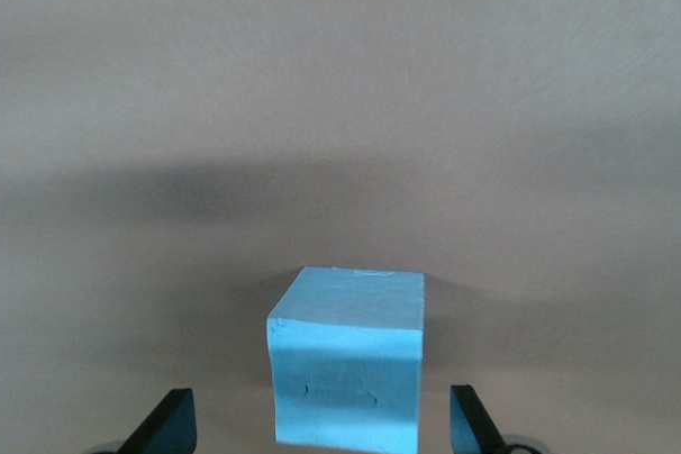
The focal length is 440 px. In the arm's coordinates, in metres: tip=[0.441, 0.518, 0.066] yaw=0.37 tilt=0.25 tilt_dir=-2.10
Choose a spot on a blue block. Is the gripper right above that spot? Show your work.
Blue block: pixel (345, 327)
Going straight down, the gripper lands at: (323, 397)
Error right in the image ≈ 0.009 m
Error up in the image ≈ 0.030 m
Image right, in the arm's axes = (cos(yaw), sin(yaw)) = (cos(0.37), sin(0.37)) = (0.932, 0.362)
Image up, in the arm's axes = (-sin(yaw), cos(yaw)) = (-0.362, 0.932)
Move = error right * image right + error up * image up = 0.009 * (0.932, 0.362) + 0.030 * (-0.362, 0.932) = (-0.002, 0.031) m
Goal = tip + move = (0.441, 0.518) + (-0.002, 0.031) = (0.439, 0.549) m
Distance to move = sqrt((-0.002)^2 + 0.031^2) = 0.031 m
Lined up (within 0.02 m)? 0.031 >= 0.02, so no
